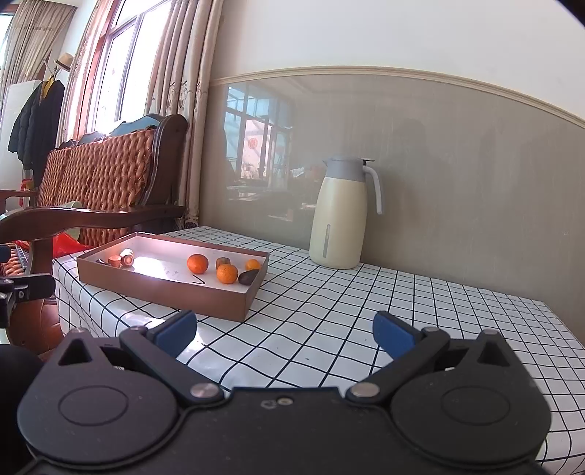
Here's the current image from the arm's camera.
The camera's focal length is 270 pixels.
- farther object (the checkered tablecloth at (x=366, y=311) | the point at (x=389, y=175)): the point at (x=389, y=175)
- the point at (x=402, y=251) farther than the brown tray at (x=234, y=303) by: 336 millimeters
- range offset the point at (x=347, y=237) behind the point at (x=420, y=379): 586 millimeters
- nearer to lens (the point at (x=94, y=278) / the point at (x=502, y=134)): the point at (x=94, y=278)
